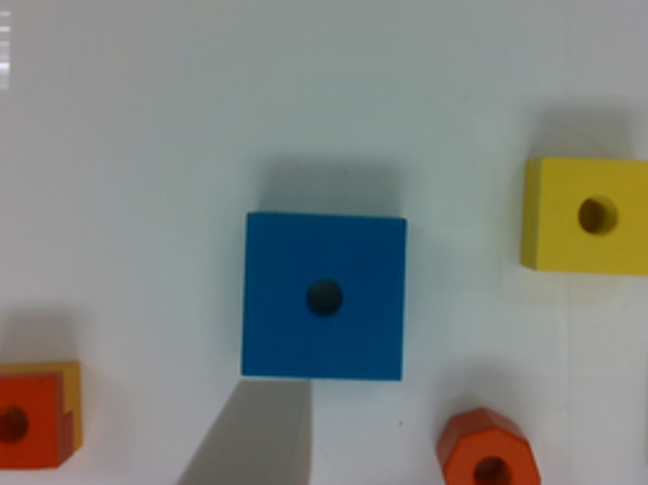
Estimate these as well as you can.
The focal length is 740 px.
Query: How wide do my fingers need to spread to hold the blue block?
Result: Approx. 6.8 centimeters.
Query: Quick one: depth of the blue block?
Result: Approx. 31.9 centimeters.
